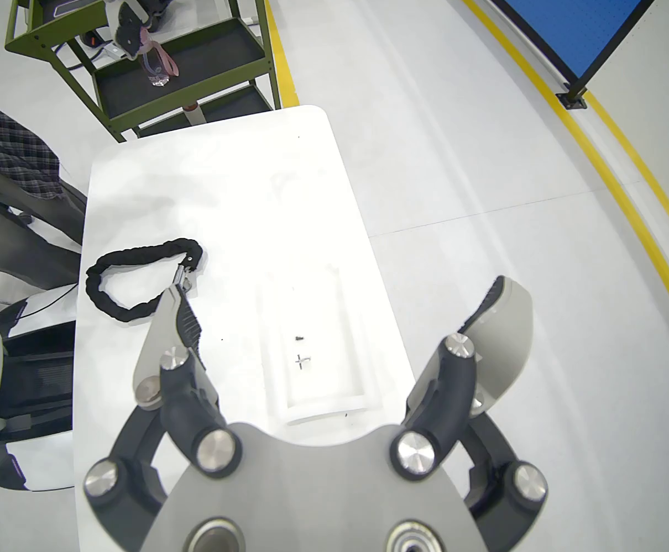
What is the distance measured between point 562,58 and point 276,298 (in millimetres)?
2388

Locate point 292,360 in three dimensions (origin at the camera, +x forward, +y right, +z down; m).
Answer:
(0.453, -0.077, 0.146)

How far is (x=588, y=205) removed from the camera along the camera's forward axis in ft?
4.424

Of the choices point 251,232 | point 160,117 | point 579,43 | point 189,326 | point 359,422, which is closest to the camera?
point 189,326

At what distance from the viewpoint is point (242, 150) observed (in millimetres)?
608

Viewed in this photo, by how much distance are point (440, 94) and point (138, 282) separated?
72.09 inches

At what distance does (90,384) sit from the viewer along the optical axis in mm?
437

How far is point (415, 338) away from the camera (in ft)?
3.528

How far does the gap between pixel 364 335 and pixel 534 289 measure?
1.091 m

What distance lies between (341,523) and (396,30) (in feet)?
8.155

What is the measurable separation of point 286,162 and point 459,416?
2.054ft

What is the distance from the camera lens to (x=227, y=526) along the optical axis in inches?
1.91

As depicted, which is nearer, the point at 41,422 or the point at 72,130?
the point at 41,422

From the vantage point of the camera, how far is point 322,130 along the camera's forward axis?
631 mm

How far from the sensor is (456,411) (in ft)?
0.226

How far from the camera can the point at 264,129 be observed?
630 mm

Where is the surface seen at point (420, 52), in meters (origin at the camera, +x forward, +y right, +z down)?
(1.660, 0.567, -1.477)

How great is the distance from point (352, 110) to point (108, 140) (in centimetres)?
141.2

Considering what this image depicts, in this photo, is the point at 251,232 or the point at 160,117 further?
the point at 160,117

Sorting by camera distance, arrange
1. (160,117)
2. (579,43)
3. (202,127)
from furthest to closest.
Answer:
(579,43), (160,117), (202,127)

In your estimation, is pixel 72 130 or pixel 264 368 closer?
pixel 264 368

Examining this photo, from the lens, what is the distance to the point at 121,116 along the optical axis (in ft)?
2.762

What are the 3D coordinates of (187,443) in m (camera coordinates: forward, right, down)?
(0.063, -0.037, 0.042)
